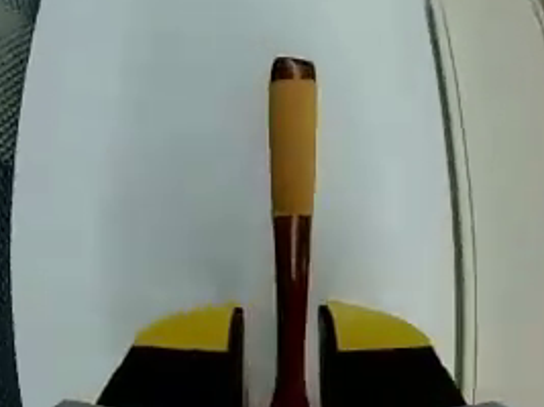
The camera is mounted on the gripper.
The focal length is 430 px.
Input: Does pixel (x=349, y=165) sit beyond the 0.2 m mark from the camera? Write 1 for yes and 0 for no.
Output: 0
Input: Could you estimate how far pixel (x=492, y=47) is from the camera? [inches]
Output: Roughly 6 in from the viewpoint.
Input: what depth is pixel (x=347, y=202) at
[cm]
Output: Around 14 cm.
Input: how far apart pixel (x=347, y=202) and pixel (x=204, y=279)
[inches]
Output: Somewhere around 2 in.
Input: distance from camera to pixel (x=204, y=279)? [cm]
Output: Roughly 14 cm from the viewpoint.
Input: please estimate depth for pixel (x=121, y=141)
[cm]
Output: It's about 15 cm away.
